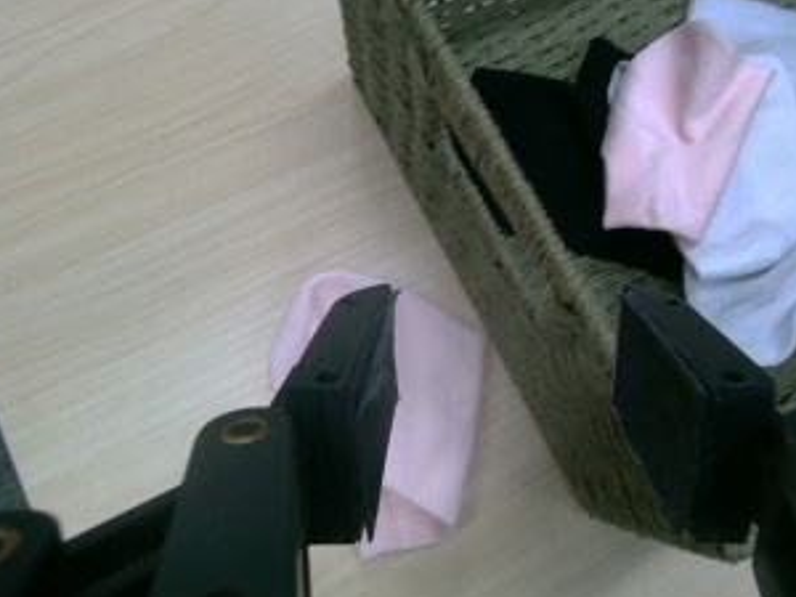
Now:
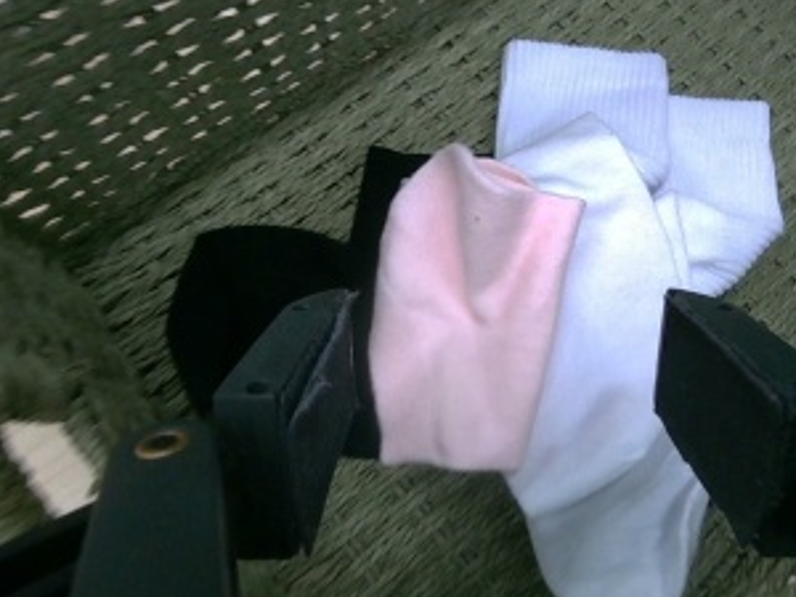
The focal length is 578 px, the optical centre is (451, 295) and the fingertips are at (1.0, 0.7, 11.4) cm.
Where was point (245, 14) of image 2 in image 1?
out of view
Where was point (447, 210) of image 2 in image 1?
[674, 66]
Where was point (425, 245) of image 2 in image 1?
[654, 88]
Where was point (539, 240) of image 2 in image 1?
[740, 91]
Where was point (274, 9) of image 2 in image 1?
out of view
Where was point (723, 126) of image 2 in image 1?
out of view
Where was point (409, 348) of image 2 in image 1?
[635, 152]
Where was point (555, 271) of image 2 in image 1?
[747, 114]
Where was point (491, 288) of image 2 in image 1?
[700, 118]
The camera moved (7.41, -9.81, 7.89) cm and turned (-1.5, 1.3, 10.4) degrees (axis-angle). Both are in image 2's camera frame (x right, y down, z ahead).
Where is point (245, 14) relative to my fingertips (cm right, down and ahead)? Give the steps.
Match in image 1: out of view, so can't triangulate
Depth by eye ≈ 19.3 cm
Right of the camera = (x - centre x) * depth / focal length = (245 - 451) * 19.3 / 578 = -6.9 cm
Down from the camera = (y - centre y) * depth / focal length = (14 - 295) * 19.3 / 578 = -9.4 cm
From the fingertips = (right, down, depth) - fingertips = (-6.9, -9.4, 19.3) - (1.0, 0.7, 11.4) = (-7.9, -10.1, 7.9) cm
Would closing now pinch that exact spot? no
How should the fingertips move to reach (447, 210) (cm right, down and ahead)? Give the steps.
Match in image 1: (674, 66)
Lens distortion: small
Without the rotation = (674, 66) rotated by (1.5, -1.3, -10.4) degrees = (615, 15)
Disparity in y = 15 - 210 = -195 px
Pixels from centre = 15 - 295 = -280 px
Depth = (focal length * move down - pixels from centre * move ahead) / disparity = (578 * (-9.81) - (-280) * 7.89) / (-195) = (-5670.18 - (-2209.2)) / (-195) = -3460.98 / (-195) = 17.7 cm
Right of the camera = (x - centre x) * depth / focal length = (447 - 451) * 17.7 / 578 = -0.1 cm
Down from the camera = (y - centre y) * depth / focal length = (210 - 295) * 17.7 / 578 = -2.6 cm
From the fingertips = (right, down, depth) - fingertips = (-0.1, -2.6, 17.7) - (1.0, 0.7, 11.4) = (-1.1, -3.3, 6.3) cm
Would closing now pinch that exact spot? no
